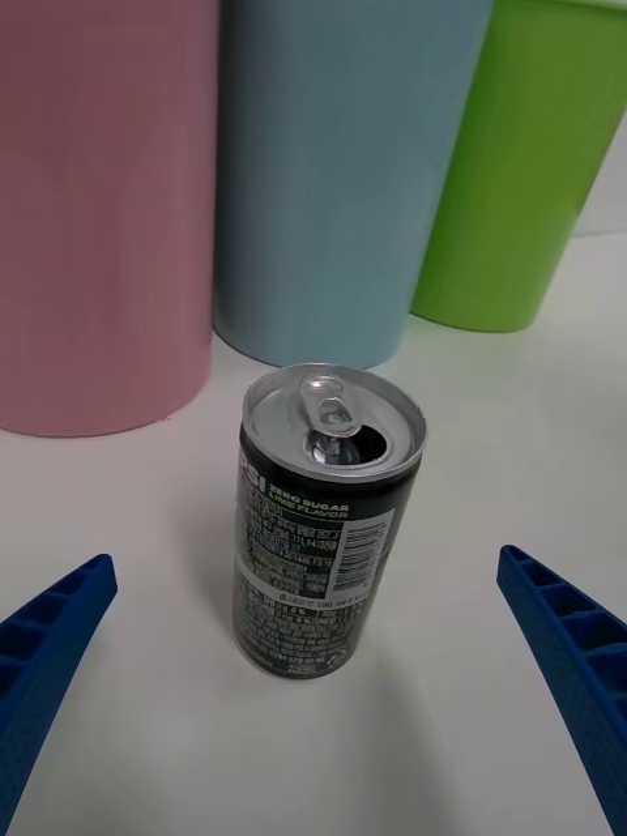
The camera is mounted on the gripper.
100 mm wide hole, the can pass or not -> yes
Need depth of the can from the camera. Report lengths in millimetres. Use a full sentence. -> Relative to the camera, the can sits at a depth of 135 mm.
Need the can's length. Report lengths in millimetres. Use a full sentence. -> A ruler laid along the can would read about 113 mm.
